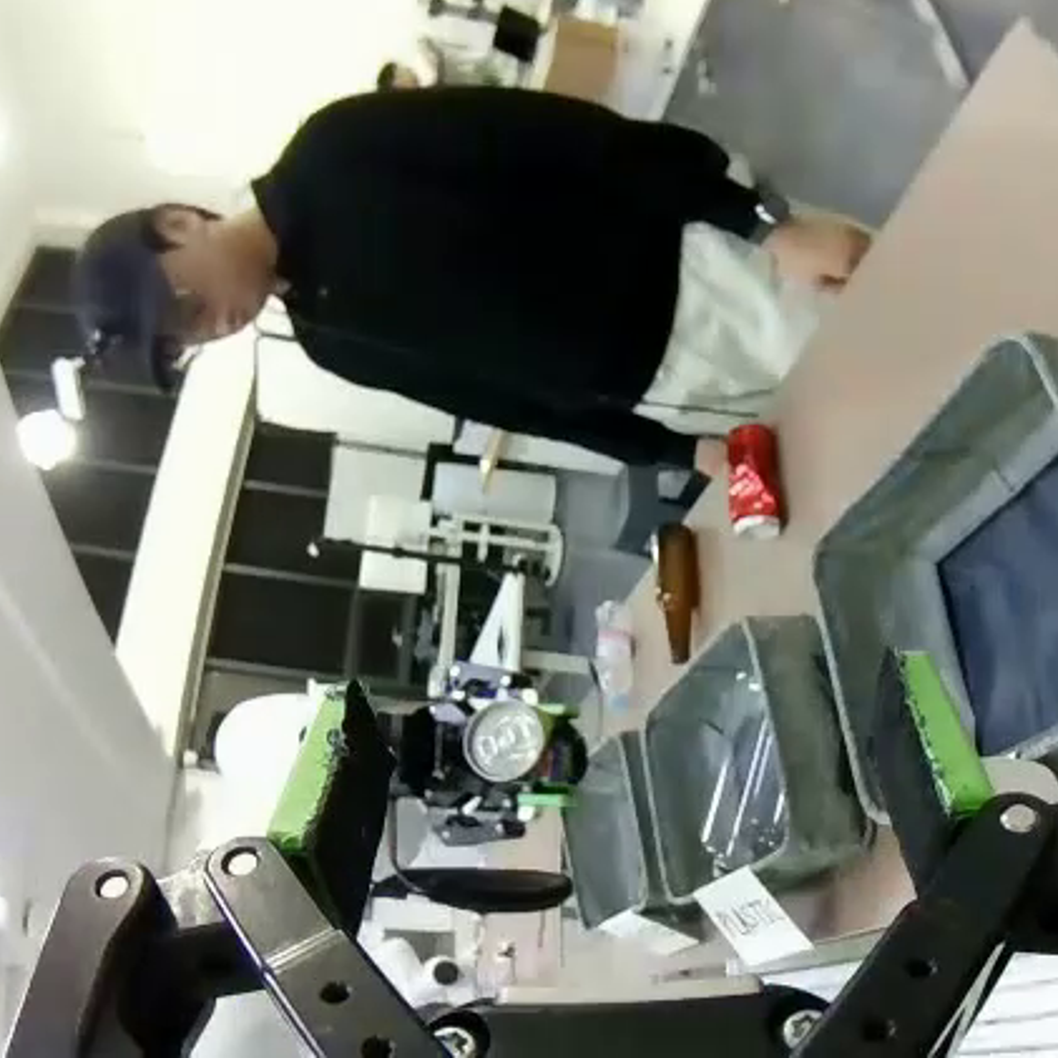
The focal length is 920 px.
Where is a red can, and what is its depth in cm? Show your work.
Position in the image: (752, 443)
Opposite edges: (753, 423), (757, 536)
Apparent span = sqrt((757 - 753)**2 + (536 - 423)**2) = 113 px
Real span ~ 12.8 cm
Depth = focal length * real span / apparent span = 920 * 12.8 / 113 = 104.2 cm
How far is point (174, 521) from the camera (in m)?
5.793
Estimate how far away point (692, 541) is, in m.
1.249
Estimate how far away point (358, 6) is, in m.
3.910
